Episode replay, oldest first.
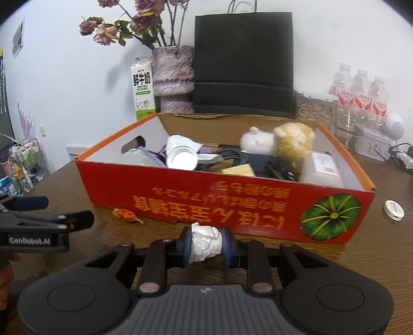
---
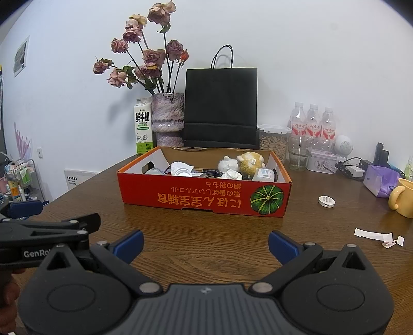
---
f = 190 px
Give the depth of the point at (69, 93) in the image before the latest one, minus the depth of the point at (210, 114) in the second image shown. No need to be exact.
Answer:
14 centimetres
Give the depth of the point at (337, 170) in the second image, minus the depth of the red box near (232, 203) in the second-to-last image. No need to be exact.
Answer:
42 centimetres
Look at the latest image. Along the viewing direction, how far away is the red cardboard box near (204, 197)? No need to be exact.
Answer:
~34 centimetres
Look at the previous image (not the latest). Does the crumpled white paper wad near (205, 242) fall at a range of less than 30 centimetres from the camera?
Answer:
yes
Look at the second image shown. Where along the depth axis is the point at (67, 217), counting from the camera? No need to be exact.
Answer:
~33 centimetres
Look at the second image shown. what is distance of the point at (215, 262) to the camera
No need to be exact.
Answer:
~25 centimetres
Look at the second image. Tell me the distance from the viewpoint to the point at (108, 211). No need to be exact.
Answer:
~36 centimetres
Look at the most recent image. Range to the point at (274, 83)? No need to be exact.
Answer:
~63 centimetres
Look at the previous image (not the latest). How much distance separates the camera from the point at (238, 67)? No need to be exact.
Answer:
~41 centimetres
